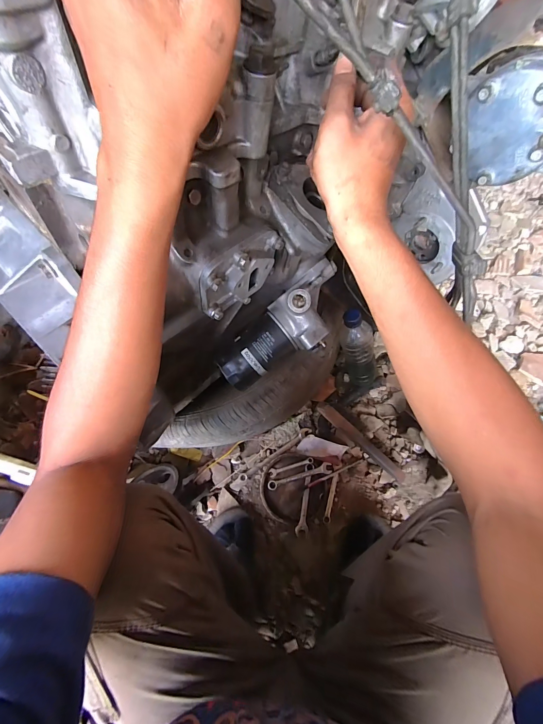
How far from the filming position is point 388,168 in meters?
0.24

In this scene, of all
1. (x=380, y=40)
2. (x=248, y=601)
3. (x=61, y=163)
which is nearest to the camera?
(x=61, y=163)

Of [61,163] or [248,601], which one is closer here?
[61,163]

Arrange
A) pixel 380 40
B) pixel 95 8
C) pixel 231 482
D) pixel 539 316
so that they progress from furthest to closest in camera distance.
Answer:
1. pixel 539 316
2. pixel 231 482
3. pixel 380 40
4. pixel 95 8

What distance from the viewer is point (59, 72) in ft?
0.64

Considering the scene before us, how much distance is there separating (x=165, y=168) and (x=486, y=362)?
252mm

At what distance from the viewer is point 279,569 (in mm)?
595

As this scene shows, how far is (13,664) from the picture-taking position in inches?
6.14

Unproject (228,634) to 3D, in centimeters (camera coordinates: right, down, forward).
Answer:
(-4.6, 29.0, 33.0)

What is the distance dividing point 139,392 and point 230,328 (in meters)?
0.29

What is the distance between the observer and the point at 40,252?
31.3 centimetres

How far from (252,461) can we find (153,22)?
64.4 cm

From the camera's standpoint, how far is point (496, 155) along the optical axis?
359 mm

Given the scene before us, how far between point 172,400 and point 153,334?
28.6 centimetres

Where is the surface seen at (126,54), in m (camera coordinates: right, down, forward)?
(-0.068, -0.143, 0.144)

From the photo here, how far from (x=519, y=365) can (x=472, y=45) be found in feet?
2.19

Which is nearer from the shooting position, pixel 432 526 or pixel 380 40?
pixel 432 526

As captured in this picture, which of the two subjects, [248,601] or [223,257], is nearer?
[223,257]

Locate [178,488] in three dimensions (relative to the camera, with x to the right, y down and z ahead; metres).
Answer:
(-0.167, 0.225, 0.553)

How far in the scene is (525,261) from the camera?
0.86m

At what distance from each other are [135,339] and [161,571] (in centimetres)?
20.2

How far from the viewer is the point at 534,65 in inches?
12.01

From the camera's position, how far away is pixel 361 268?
26.0 cm
